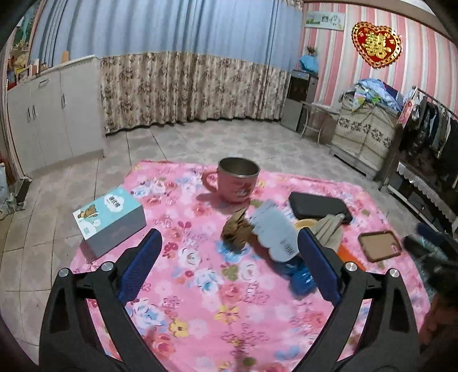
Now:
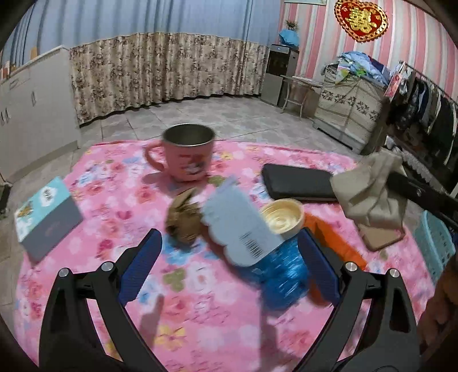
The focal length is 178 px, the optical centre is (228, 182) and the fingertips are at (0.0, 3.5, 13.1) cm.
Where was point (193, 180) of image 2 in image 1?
[240, 201]
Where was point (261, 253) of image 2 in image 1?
[293, 253]
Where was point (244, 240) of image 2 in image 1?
[282, 244]
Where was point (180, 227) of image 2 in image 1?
[236, 235]
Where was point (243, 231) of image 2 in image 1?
[281, 238]
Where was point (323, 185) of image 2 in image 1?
[335, 210]
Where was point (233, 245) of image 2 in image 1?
[274, 247]
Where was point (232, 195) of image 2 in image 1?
[274, 214]
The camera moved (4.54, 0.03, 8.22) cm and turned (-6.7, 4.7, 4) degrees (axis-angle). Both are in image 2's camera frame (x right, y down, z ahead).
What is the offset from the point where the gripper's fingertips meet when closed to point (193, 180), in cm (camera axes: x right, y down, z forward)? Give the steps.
In image 1: (240, 201)
Lens distortion: small
With the camera's turn undone = (240, 201) rotated by (6.7, -4.7, -4) degrees = (226, 180)
Disparity in x = 226 - 193 = 33 px
Pixels from centre = 226 - 228 = -2 px
Depth = (focal length · move right - pixels from centre · move ahead) / disparity = (178 · 4.54 - (-2) · 8.22) / 33 = (808.12 - (-16.44)) / 33 = 824.56 / 33 = 25.0 cm
Right of the camera ≈ -5.1 cm
Down from the camera ≈ -0.3 cm
Offset = (right, down, depth) - fingertips = (-5.1, -0.3, 25.0) - (0.0, 3.5, 13.1) = (-5.1, -3.8, 11.9) cm
If I closed now, would that point be between the fingertips? no
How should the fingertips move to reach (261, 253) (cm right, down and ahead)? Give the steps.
In image 1: (293, 253)
Lens distortion: too large to triangulate
Depth by eye ≈ 14.5 cm
Right of the camera ≈ 2.8 cm
Down from the camera ≈ 6.2 cm
Offset = (right, down, depth) - fingertips = (2.8, 6.2, 14.5) - (0.0, 3.5, 13.1) = (2.8, 2.7, 1.4) cm
If I closed now, would that point be between the fingertips? no
